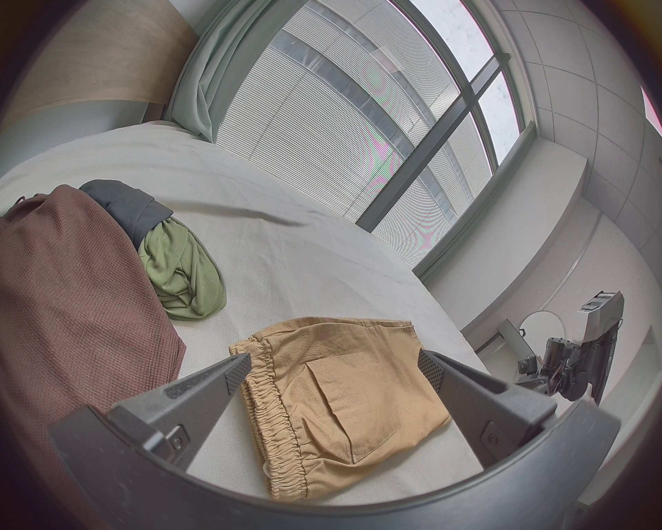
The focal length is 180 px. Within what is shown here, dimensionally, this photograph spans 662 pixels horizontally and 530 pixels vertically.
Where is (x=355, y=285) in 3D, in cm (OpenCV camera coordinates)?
(7.1, 5.6, 49.4)

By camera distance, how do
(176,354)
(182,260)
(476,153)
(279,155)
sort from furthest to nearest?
(476,153), (279,155), (182,260), (176,354)

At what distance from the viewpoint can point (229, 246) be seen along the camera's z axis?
0.288 metres

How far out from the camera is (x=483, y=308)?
1.434 m

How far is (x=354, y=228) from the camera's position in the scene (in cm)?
116.0

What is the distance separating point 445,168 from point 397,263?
100.5 cm

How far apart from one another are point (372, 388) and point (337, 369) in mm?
63

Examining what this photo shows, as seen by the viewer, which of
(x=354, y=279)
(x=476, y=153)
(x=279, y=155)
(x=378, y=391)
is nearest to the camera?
(x=378, y=391)

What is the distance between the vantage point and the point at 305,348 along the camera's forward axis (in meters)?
0.188

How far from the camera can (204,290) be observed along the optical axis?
0.175 metres

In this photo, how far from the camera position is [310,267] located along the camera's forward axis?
416 millimetres

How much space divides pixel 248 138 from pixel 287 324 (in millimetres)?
1093

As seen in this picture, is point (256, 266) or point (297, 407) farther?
point (256, 266)

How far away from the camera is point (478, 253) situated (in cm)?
156.9

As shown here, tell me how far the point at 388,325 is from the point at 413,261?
1695mm

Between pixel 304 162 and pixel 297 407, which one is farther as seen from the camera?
pixel 304 162

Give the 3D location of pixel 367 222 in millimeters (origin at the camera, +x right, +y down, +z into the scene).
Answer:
(309, -358, 1447)

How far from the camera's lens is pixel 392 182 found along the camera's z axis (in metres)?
1.328

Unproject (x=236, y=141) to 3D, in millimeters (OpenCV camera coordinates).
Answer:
(-534, -701, 813)

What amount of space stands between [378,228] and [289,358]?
1.488 m

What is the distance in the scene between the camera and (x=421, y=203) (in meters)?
1.450

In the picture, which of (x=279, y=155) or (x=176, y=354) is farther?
(x=279, y=155)

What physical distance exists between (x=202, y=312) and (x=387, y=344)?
1.053 ft
